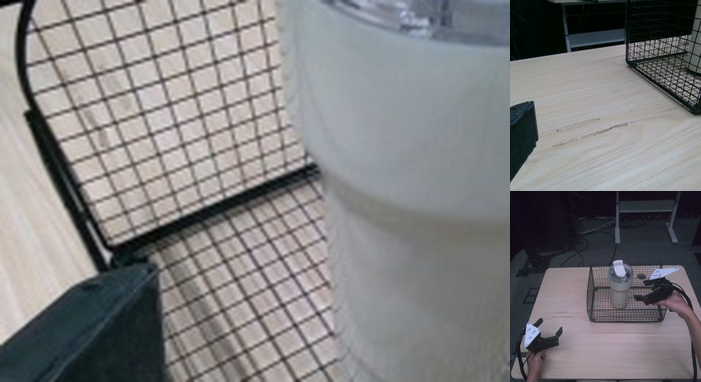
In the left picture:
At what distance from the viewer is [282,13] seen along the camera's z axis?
14.5cm

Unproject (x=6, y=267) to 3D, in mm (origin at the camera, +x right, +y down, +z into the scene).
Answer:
(-126, 41, 347)

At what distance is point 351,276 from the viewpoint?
0.647 feet

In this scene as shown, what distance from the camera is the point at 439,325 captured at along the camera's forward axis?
187mm

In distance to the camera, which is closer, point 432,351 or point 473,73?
point 473,73

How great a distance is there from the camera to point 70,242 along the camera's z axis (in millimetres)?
356

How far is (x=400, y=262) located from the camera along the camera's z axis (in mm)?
170

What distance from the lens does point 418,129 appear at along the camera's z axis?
128 millimetres

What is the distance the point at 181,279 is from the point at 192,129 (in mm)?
118

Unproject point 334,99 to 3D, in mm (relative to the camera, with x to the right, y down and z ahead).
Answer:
(18, -20, 138)

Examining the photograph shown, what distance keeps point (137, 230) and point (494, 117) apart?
0.858 ft

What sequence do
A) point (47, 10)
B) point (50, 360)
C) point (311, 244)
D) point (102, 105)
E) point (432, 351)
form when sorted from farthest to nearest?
point (47, 10), point (102, 105), point (311, 244), point (432, 351), point (50, 360)

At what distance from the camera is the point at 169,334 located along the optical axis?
0.304 meters

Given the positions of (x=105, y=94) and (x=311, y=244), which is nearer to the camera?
(x=311, y=244)

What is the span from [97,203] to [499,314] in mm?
250

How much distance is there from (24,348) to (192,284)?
0.822 feet

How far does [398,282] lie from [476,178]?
0.056 metres

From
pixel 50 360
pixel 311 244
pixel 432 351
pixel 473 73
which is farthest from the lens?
pixel 311 244

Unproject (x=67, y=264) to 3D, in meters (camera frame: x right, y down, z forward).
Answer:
(-0.095, 0.039, 0.344)

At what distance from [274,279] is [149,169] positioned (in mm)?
112

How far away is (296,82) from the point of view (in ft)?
0.490

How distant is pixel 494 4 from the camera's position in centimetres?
10.6

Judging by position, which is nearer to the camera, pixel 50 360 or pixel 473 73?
pixel 50 360
